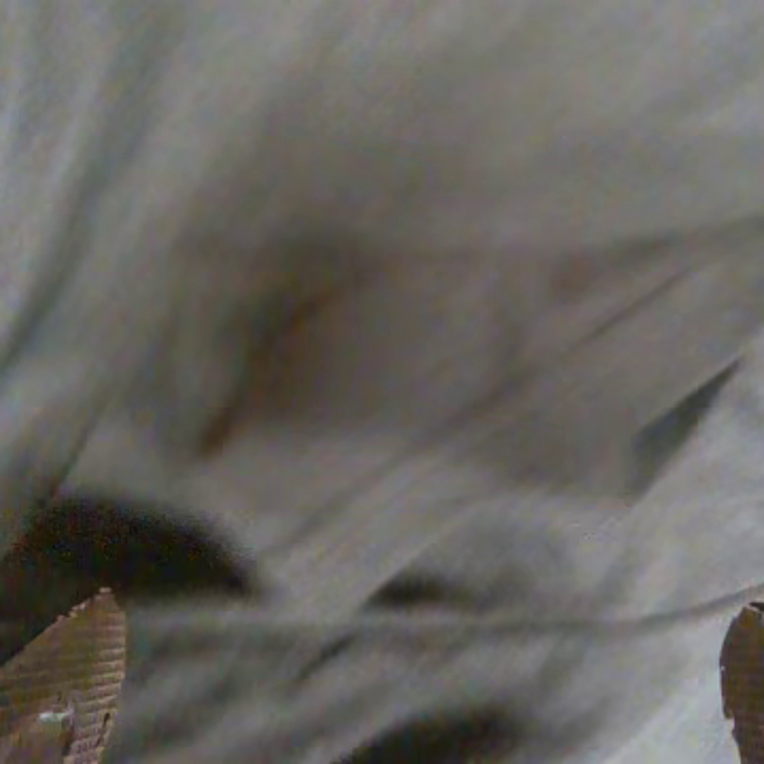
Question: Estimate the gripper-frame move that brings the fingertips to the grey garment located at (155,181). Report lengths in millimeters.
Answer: left 55, up 48, forward 73

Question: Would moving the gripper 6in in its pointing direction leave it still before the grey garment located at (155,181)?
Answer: No.

